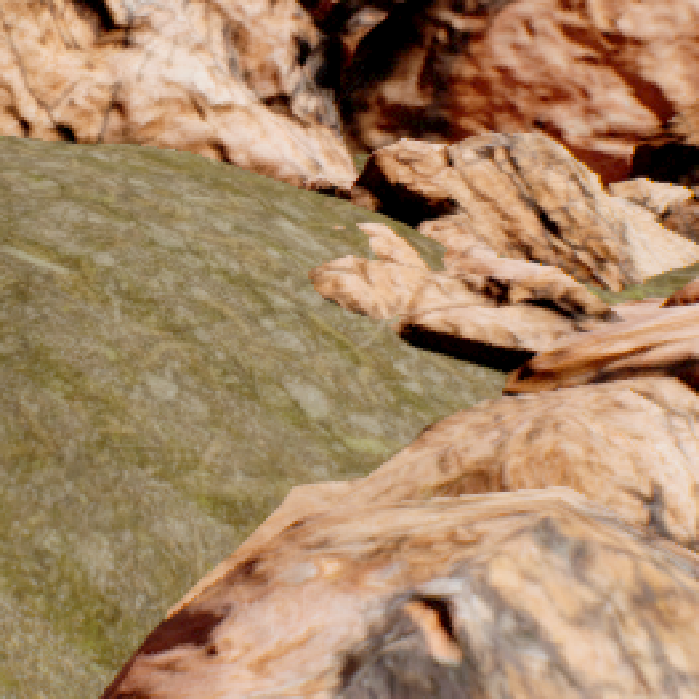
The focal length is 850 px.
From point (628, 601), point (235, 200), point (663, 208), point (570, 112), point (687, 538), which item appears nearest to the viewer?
point (628, 601)

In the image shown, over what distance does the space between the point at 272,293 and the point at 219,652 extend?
51.8ft

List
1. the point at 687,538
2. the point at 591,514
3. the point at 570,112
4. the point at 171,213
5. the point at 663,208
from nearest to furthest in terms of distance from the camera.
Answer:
the point at 591,514 → the point at 687,538 → the point at 171,213 → the point at 663,208 → the point at 570,112

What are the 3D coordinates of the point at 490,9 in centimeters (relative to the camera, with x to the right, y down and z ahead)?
(650, -1612, 4038)

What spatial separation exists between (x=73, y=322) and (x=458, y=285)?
11.1 metres

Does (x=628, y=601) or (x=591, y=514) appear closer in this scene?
(x=628, y=601)

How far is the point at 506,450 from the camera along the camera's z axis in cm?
1414

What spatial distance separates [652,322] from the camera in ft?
71.5

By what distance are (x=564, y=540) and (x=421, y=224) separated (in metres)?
23.9

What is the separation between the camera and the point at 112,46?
31441mm

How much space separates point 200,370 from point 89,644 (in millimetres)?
6324

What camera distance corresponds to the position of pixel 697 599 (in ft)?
18.2

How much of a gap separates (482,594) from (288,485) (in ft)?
35.0

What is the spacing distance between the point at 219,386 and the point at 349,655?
12.5m

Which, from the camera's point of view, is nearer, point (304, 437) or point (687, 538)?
point (687, 538)

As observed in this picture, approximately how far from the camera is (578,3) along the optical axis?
40.9 m

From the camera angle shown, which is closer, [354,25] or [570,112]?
[354,25]

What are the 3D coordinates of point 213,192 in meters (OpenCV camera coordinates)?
(-4.24, -4.92, 26.01)

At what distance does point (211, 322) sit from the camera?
1852cm

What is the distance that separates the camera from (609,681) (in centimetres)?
495

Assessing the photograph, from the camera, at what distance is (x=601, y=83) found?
136ft

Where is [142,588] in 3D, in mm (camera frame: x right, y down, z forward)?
(-3091, 3437, 12756)

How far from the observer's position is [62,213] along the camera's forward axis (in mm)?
20563
